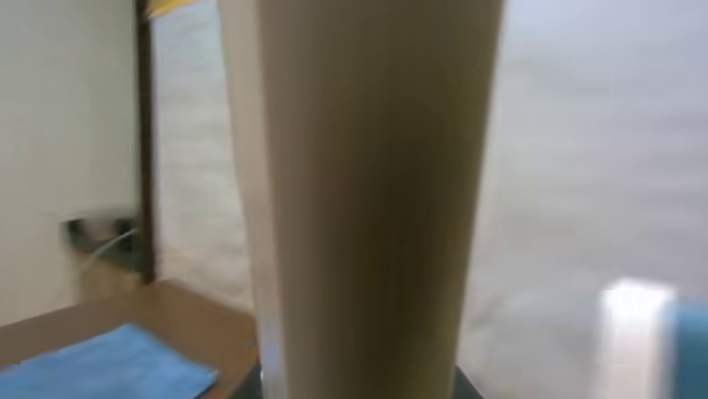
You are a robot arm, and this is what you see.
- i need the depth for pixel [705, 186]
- approx. 0.356 metres
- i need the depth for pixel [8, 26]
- approx. 1.303 metres
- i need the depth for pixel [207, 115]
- approx. 0.826 metres
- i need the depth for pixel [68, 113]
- approx. 1.457 metres
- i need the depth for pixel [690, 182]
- approx. 0.362 metres
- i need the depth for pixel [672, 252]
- approx. 0.373 metres
